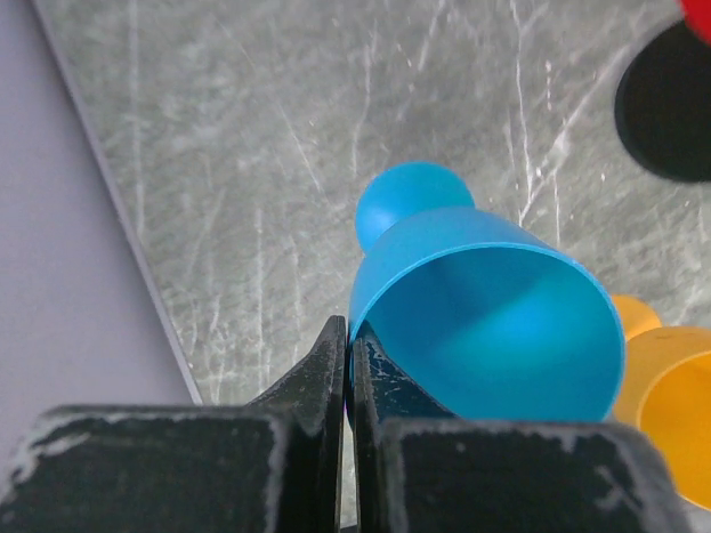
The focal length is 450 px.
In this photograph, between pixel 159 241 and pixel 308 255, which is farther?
pixel 159 241

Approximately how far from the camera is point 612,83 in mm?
345

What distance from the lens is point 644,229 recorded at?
34.9cm

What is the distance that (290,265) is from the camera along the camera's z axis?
0.412m

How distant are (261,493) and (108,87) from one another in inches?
19.74

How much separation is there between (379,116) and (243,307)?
21.4 cm

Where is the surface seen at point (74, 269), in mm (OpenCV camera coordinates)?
(-256, 3, 403)

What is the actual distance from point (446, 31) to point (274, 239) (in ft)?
0.754

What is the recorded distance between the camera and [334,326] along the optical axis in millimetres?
130

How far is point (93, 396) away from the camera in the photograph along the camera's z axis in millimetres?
375

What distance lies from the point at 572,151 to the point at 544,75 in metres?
0.064

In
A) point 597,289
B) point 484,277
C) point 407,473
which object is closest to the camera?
point 407,473

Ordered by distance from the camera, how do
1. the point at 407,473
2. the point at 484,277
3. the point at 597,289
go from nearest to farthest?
the point at 407,473 → the point at 597,289 → the point at 484,277

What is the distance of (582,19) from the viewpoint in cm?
34.5

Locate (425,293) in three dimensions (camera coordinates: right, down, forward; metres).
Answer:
(0.030, 0.012, 0.196)

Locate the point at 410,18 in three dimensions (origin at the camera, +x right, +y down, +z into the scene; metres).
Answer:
(0.046, -0.206, 0.371)

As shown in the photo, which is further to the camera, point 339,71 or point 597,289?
point 339,71

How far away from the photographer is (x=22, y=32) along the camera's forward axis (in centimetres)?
45.2

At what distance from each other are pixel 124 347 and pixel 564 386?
40.4cm

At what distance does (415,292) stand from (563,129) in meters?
0.243

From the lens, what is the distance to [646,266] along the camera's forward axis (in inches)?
13.81

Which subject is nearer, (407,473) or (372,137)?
(407,473)

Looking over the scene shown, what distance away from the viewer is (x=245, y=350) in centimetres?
42.9
